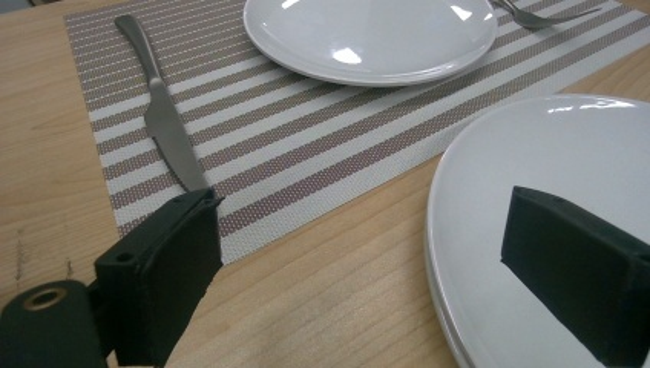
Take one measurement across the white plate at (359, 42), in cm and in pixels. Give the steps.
Actual size ≈ 16.8 cm
Edge pixels: (255, 42), (491, 42)
Size in the image = 491 − 255 = 236 px
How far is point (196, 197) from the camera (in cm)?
8.5
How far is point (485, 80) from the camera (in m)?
0.24
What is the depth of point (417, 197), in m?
0.18
